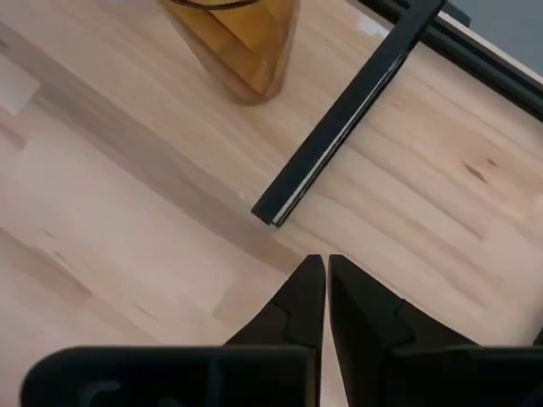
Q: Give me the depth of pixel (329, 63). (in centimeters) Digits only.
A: 32.3
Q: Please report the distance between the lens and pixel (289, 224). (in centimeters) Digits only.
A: 35.0
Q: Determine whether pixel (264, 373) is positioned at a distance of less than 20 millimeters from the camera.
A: Nope
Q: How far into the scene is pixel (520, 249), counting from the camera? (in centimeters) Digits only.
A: 33.9
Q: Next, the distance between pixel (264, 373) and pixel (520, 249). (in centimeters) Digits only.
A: 39.2
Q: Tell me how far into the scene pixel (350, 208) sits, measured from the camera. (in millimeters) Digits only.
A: 349
